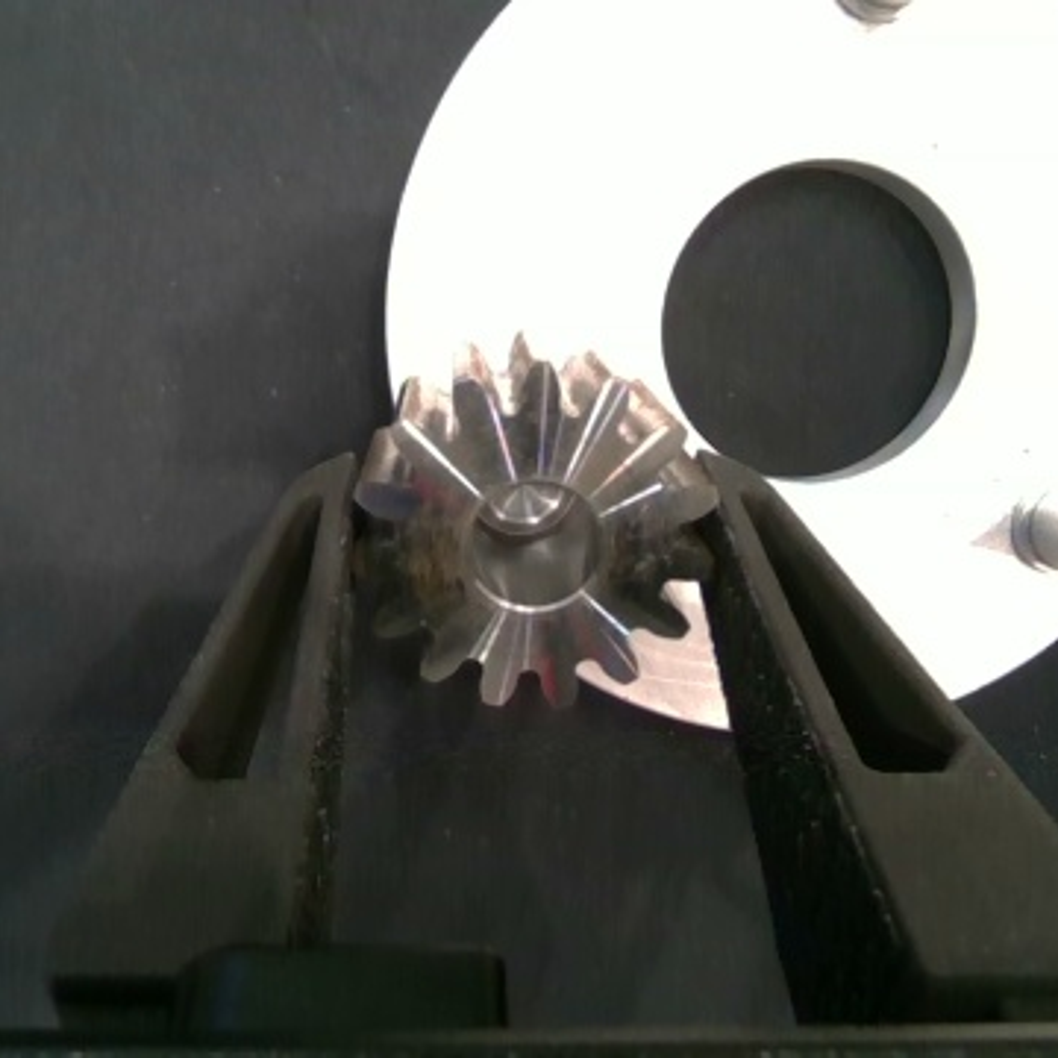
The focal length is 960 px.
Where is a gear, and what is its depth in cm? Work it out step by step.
Pixel: (533, 489)
Edges: (364, 476), (699, 576)
Apparent size = √((699 - 364)² + (576 - 476)²) = 350 px
Actual size ≈ 4.0 cm
Distance from the camera = focal length × actual size / apparent size = 960 × 4.0 / 350 = 11.0 cm
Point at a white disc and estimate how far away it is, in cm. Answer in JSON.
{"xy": [1024, 113], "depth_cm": 14.3}
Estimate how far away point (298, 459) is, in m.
0.158
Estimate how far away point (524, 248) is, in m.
0.145
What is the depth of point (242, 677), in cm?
8.9
